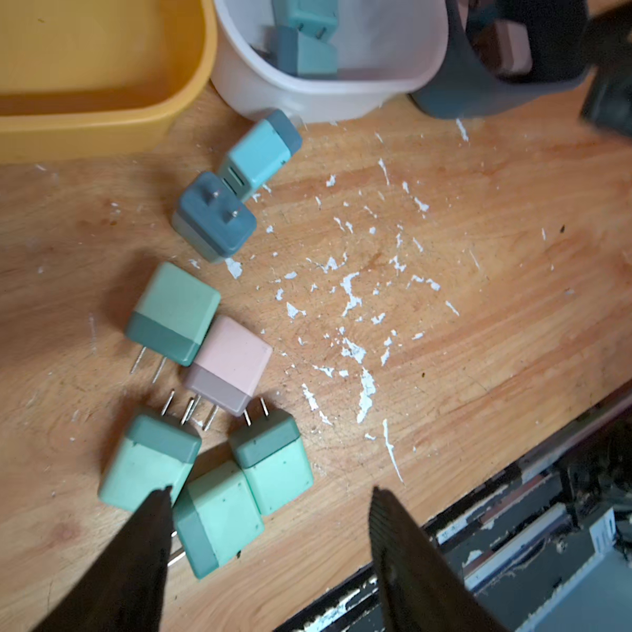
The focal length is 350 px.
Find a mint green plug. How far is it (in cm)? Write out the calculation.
Position in the image: (269, 453)
Opposite edges: (256, 421), (292, 499)
Apparent size = sqrt((292 - 256)^2 + (499 - 421)^2) = 86 px
Physical size ≈ 5.0 cm
Depth = focal length * physical size / apparent size = 350 * 5.0 / 86 = 20.3 cm
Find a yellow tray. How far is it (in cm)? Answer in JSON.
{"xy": [6, 80], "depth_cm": 19.5}
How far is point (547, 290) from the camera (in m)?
0.361
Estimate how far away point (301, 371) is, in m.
0.255
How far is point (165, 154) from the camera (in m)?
0.228
